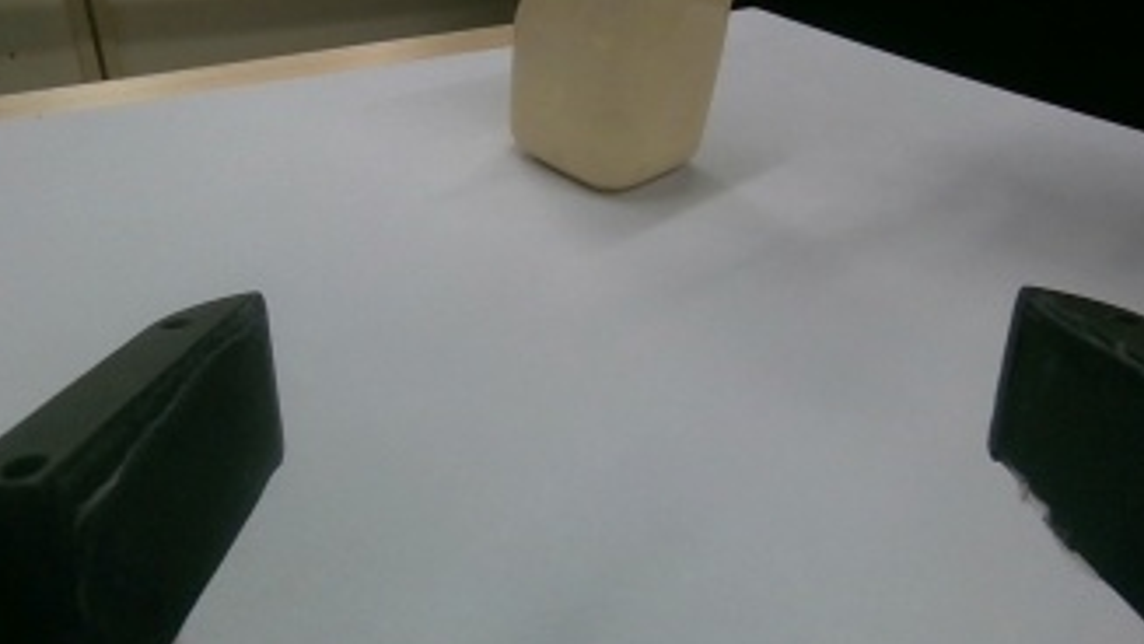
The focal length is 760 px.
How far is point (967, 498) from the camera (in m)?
0.229
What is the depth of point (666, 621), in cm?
18.5
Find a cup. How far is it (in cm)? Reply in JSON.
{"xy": [617, 47], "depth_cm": 32.8}
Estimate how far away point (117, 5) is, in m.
1.350
